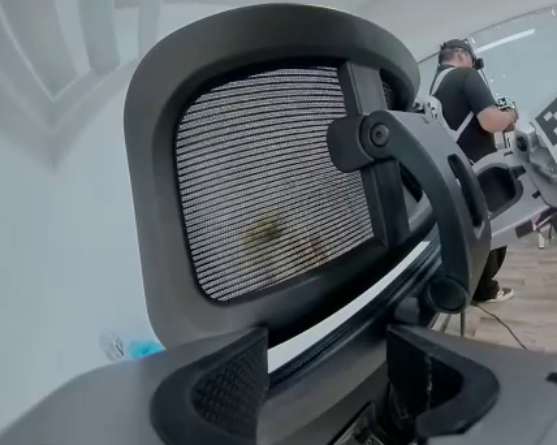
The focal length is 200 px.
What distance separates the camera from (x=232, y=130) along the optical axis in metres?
0.097

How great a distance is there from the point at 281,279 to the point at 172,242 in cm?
5.4

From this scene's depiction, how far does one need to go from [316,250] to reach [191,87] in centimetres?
10.2

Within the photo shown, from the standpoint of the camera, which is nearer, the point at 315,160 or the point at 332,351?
the point at 332,351

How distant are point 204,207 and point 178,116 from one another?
0.046 m

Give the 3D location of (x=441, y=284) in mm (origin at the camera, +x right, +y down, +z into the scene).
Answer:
(79, 31, 73)

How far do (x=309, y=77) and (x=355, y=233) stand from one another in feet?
0.313

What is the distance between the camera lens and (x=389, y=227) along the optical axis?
0.100 meters

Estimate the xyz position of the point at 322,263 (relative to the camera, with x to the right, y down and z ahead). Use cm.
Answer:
(2.2, 2.2, 9.9)

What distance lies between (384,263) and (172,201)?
11.4cm

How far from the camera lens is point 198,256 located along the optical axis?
0.094 m

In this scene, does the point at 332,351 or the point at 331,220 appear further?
the point at 331,220

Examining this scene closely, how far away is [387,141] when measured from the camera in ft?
0.269

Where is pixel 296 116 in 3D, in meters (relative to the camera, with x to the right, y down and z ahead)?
(0.008, -0.058, 0.100)

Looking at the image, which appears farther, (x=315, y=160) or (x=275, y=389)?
(x=315, y=160)

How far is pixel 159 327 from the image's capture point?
0.278ft

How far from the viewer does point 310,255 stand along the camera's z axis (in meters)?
0.100

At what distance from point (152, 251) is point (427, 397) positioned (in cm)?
12.5

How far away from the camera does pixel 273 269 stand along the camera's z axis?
0.099m

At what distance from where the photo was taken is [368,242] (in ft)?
0.334

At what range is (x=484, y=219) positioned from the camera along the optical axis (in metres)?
0.071
